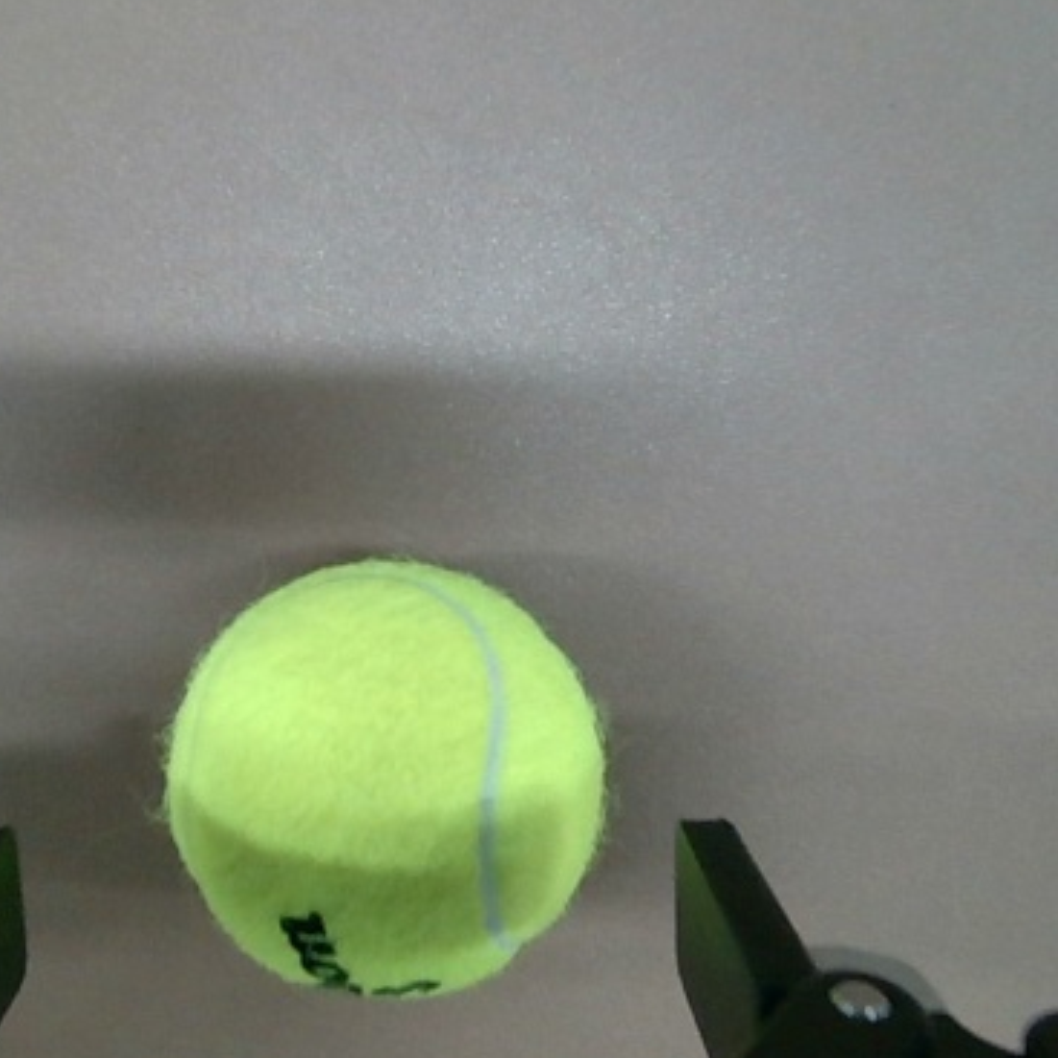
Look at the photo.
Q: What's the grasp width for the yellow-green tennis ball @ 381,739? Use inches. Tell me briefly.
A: Maybe 2.6 inches.
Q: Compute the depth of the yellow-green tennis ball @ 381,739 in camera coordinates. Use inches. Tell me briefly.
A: 6.1 inches from the camera.
